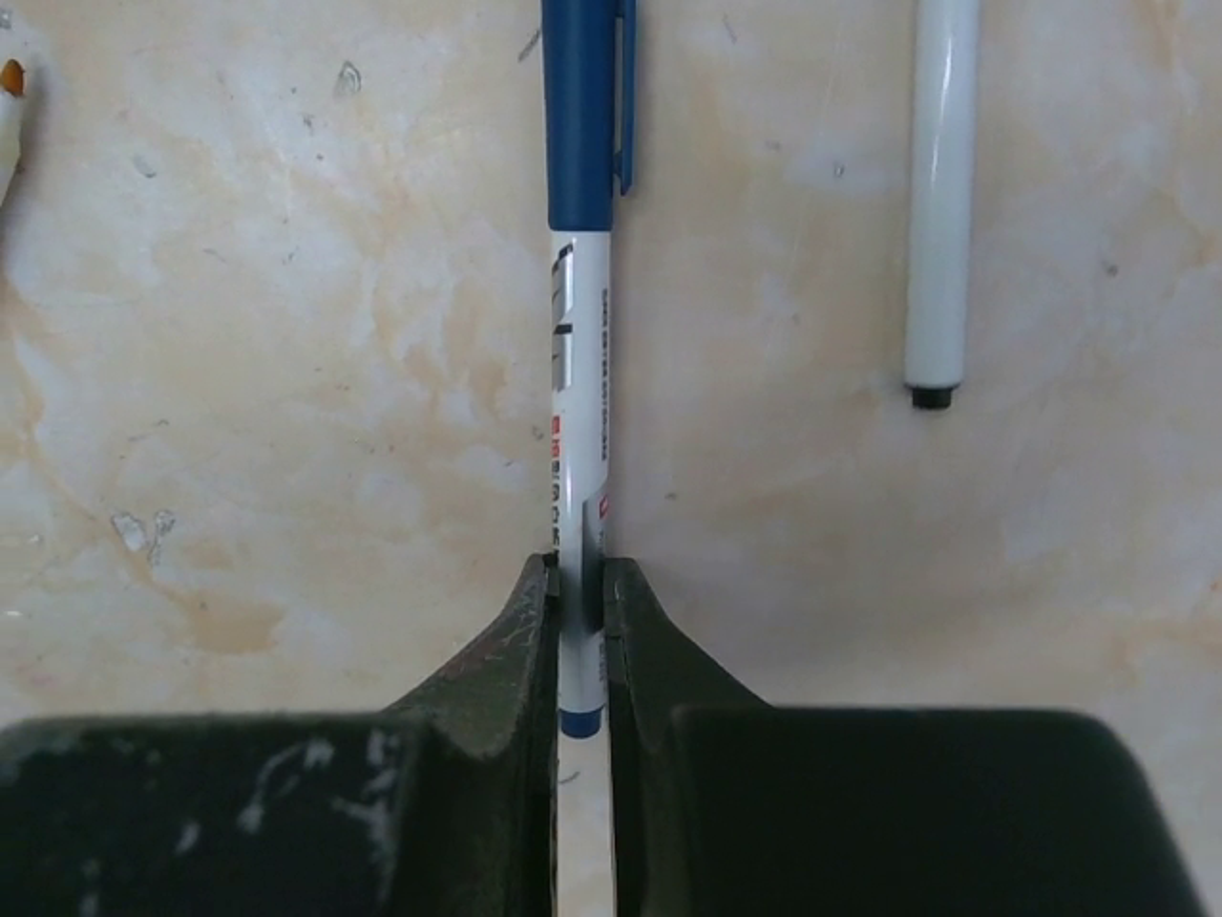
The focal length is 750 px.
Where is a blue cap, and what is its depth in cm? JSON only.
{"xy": [596, 56], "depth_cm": 11.6}
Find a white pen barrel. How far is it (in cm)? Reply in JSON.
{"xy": [940, 342], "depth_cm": 13.0}
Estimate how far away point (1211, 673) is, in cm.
16.3
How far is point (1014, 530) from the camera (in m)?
0.15
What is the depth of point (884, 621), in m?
0.16
